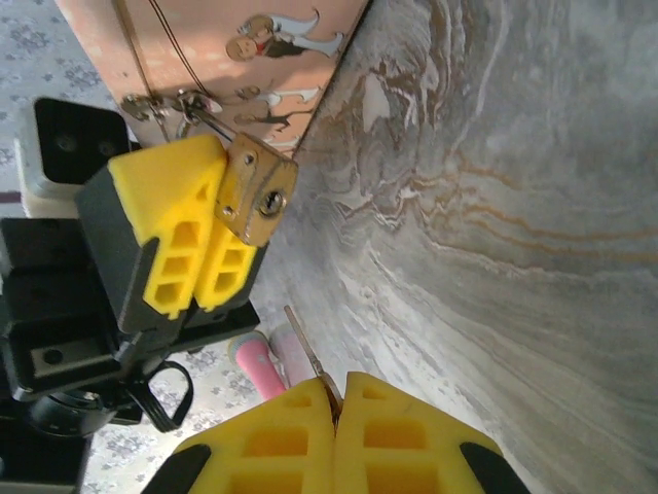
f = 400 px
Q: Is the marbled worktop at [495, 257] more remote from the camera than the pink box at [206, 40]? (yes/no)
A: no
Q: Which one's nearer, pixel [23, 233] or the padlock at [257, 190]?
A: the padlock at [257, 190]
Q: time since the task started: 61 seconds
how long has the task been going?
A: it's been going for 61 seconds.
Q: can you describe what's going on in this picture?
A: two grippers with yellow fingers are working over a grey surface with swirly marble-like veins. one is by a worn padlock next to a pinkish thing printed with cartoon figures, and the other is holding something thin. there's also some flowery patterned material and an object with a bright pink part.
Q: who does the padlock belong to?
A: i can't tell who owns it from a photo.
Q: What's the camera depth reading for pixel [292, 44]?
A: roughly 14.1 cm
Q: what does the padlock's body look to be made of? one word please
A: metal
